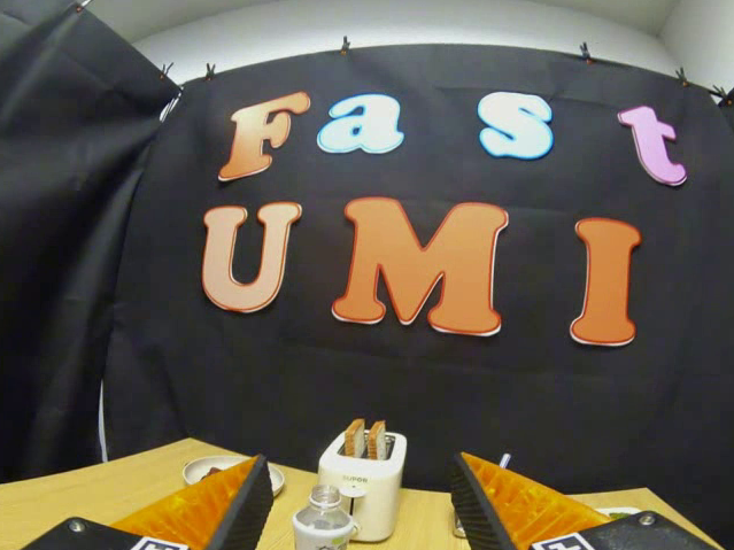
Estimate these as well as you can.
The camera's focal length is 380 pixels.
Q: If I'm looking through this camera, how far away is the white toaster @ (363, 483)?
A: Approximately 40.8 cm
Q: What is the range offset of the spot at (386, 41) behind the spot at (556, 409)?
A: Approximately 50.2 cm
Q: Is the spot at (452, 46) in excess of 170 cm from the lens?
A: No
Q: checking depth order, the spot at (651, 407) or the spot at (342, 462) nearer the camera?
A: The spot at (342, 462)
